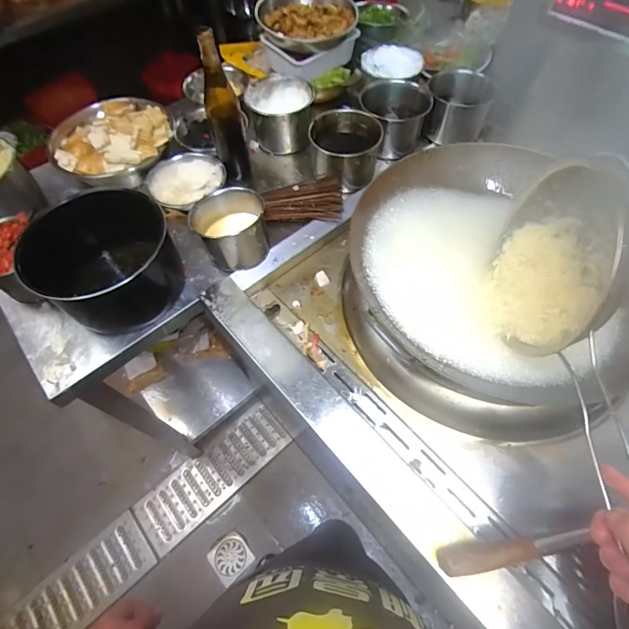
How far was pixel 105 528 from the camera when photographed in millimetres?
1177

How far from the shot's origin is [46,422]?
133.7cm

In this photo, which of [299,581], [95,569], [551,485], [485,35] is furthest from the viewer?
[95,569]

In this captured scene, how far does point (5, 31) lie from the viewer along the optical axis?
1.120 m

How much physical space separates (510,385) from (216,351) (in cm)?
96.8

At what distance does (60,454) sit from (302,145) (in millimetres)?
1303

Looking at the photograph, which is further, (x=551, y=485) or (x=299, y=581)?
(x=551, y=485)

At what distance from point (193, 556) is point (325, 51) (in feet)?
4.668

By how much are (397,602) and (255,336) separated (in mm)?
414

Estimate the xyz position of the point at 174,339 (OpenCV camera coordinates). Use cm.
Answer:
(-47.1, 8.5, 125.8)

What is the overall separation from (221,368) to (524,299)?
96.6cm

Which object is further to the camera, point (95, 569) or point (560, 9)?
point (95, 569)

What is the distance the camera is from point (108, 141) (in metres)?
0.761

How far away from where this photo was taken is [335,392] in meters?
0.588

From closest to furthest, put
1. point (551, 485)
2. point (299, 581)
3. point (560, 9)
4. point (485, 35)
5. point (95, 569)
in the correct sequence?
1. point (299, 581)
2. point (551, 485)
3. point (560, 9)
4. point (485, 35)
5. point (95, 569)

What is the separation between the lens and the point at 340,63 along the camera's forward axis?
3.014 ft

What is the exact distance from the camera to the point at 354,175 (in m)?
0.781

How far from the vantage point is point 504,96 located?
2.648ft

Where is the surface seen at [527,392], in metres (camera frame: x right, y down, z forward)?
(0.306, 0.112, 0.536)

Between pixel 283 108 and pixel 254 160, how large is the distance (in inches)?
5.71

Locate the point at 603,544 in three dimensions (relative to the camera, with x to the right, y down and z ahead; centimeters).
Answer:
(27.2, 21.7, 35.2)

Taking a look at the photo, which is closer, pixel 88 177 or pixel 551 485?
pixel 551 485

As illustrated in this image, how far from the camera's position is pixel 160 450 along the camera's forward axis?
128.8 cm
